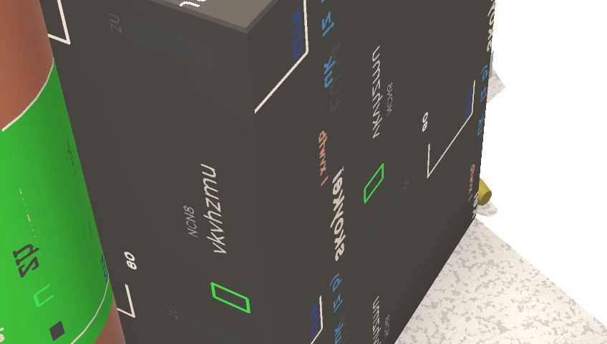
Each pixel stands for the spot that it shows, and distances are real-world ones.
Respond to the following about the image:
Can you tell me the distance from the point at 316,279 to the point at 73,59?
10.4cm

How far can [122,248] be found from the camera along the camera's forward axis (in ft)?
1.199

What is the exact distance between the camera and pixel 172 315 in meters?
0.377

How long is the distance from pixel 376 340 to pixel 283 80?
0.176 metres

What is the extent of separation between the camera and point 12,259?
369mm

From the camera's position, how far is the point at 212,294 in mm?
355

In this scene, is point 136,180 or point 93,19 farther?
point 136,180

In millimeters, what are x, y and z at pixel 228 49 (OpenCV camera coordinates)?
(-18, -29, 276)

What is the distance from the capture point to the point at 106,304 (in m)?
0.430

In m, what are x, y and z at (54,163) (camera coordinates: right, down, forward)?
(-0.078, -0.003, 0.367)

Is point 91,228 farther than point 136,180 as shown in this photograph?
Yes

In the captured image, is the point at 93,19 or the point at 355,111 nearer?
the point at 93,19

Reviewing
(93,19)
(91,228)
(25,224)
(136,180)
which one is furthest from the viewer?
(91,228)

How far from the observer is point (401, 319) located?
46.4cm

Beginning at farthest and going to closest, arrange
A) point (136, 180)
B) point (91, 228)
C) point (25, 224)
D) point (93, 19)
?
point (91, 228), point (25, 224), point (136, 180), point (93, 19)

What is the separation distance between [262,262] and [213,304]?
1.44 inches

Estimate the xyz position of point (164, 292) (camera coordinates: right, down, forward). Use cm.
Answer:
(-4.3, 3.8, 37.0)

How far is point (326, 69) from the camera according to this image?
31.6cm

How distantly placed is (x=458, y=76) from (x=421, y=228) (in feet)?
0.202

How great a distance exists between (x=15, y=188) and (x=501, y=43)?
12.36 inches

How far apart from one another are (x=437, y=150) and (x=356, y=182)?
7.3 centimetres

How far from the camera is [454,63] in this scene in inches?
16.24

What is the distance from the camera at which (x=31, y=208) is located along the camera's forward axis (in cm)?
36.4
